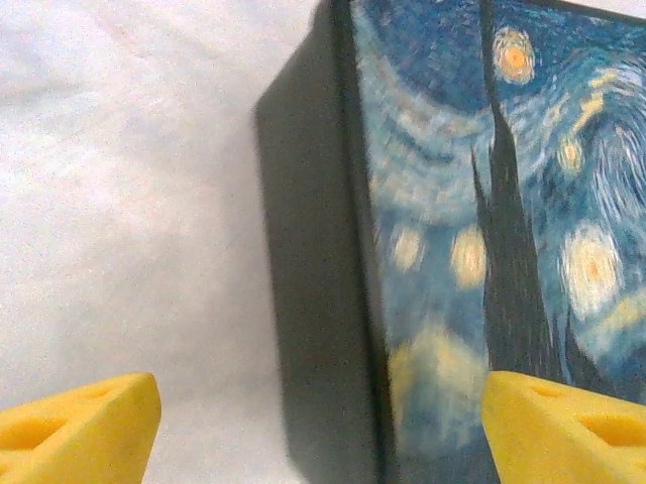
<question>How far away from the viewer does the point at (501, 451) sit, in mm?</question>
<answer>85 mm</answer>
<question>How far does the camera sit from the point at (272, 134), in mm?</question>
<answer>155 mm</answer>
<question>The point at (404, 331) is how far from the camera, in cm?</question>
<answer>10.0 cm</answer>
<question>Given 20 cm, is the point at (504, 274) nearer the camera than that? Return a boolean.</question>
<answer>true</answer>
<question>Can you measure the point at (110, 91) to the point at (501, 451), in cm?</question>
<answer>17.2 cm</answer>
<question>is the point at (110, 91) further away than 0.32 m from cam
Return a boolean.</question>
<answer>false</answer>
